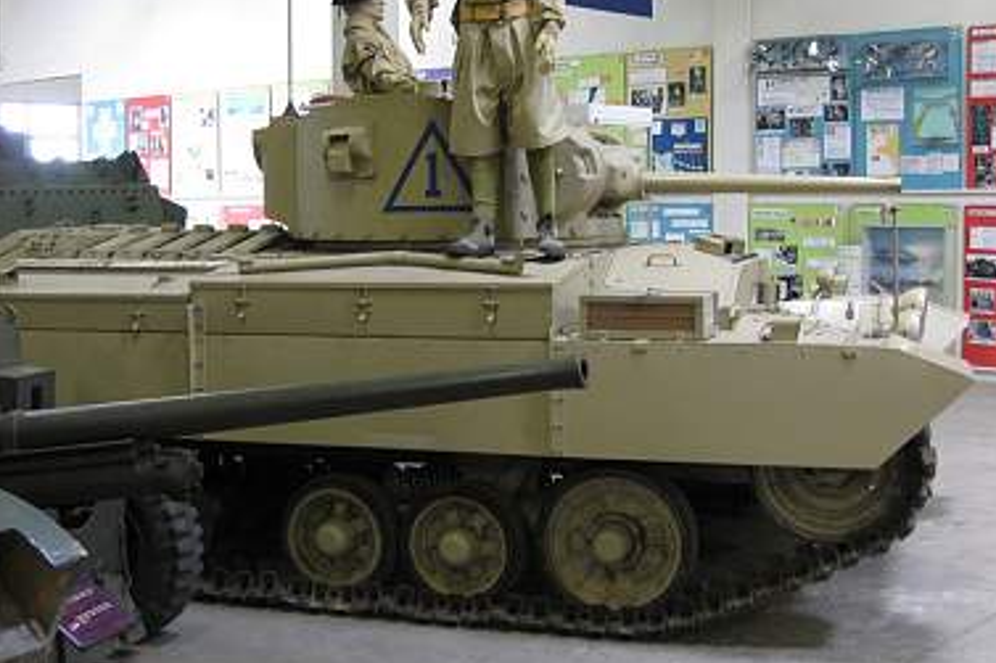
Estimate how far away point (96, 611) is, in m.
5.914
